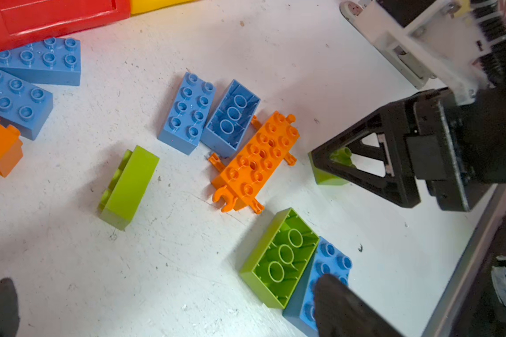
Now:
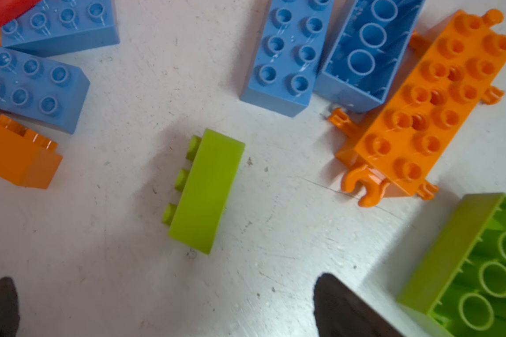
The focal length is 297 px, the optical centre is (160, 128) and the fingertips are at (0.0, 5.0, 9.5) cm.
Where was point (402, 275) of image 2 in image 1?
[242, 258]
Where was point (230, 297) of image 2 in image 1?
[137, 268]
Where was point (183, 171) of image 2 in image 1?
[116, 173]
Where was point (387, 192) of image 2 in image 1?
[237, 204]
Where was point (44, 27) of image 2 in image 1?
[29, 61]
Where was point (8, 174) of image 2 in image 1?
out of view
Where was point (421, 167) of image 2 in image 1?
[254, 189]
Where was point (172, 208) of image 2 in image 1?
[105, 199]
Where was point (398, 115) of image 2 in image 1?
[243, 159]
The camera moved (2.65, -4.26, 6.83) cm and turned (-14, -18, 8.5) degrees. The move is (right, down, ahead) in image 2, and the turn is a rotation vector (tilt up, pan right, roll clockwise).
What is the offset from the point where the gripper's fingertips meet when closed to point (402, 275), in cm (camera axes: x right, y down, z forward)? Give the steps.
Same point in image 1: (242, 258)
Lens distortion: small
With the camera's turn undone = (242, 258) rotated by (14, 18, -8.5) degrees = (361, 170)
Disparity in y = 170 - 275 = -105 px
Pixels from centre = 170 - 128 = 42 px
Depth = (focal length · move down - pixels from centre · move ahead) / disparity = (297 · (-4.26) - 42 · 6.83) / (-105) = (-1265.22 - 286.86) / (-105) = -1552.08 / (-105) = 14.8 cm
Right of the camera ≈ 12.1 cm
Down from the camera ≈ 7.0 cm
From the fingertips = (right, down, depth) - fingertips = (12.1, 7.0, 14.8) - (0.0, 5.0, 9.5) = (12.1, 2.0, 5.3) cm
Between the fingers? no
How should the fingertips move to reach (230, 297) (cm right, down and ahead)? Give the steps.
Same point in image 1: (137, 268)
Lens distortion: small
With the camera's turn undone = (137, 268) rotated by (14, 18, -8.5) degrees = (245, 185)
Disparity in y = 185 - 297 = -112 px
Pixels from centre = 185 - 128 = 57 px
Depth = (focal length · move down - pixels from centre · move ahead) / disparity = (297 · (-4.26) - 57 · 6.83) / (-112) = (-1265.22 - 389.31) / (-112) = -1654.53 / (-112) = 14.8 cm
Right of the camera ≈ 3.5 cm
Down from the camera ≈ 7.9 cm
From the fingertips = (right, down, depth) - fingertips = (3.5, 7.9, 14.8) - (0.0, 5.0, 9.5) = (3.5, 2.9, 5.3) cm
Between the fingers? no
